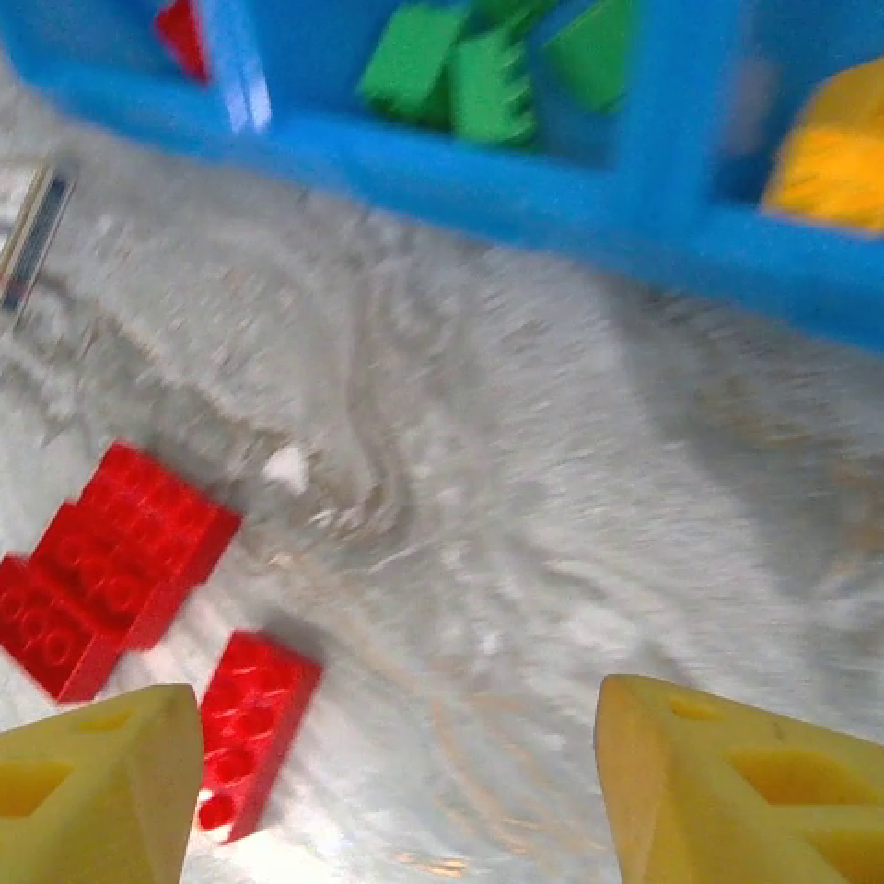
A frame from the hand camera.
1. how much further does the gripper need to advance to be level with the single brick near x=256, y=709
~0.114 meters
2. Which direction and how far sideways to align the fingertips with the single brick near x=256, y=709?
0.047 meters to the left
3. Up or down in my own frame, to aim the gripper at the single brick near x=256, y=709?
down
